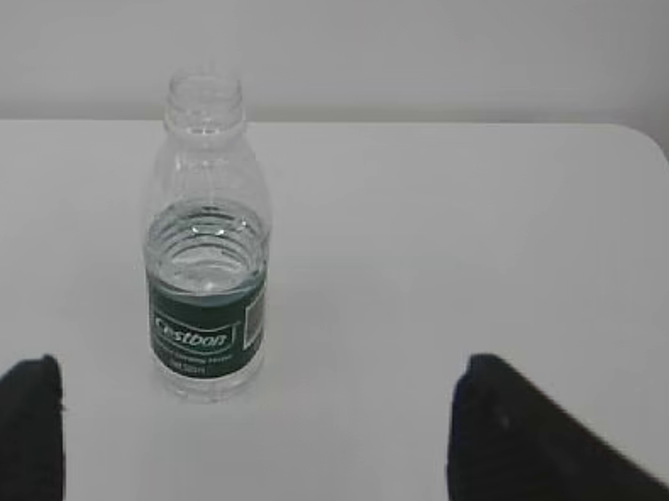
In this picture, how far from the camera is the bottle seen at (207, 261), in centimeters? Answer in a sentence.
The camera sees the bottle seen at (207, 261) at a depth of 36.6cm.
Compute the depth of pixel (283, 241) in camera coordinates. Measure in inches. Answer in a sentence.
Pixel (283, 241) lies at roughly 20.6in from the camera.
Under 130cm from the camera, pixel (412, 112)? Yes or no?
Yes.
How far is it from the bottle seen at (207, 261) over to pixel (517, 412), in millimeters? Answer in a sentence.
A straight line from the bottle seen at (207, 261) to pixel (517, 412) would be 275mm long.
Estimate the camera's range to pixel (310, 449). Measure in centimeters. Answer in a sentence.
The range from the camera to pixel (310, 449) is 41.7cm.
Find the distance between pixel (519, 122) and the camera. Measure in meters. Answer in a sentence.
The distance between the lens and pixel (519, 122) is 0.657m.
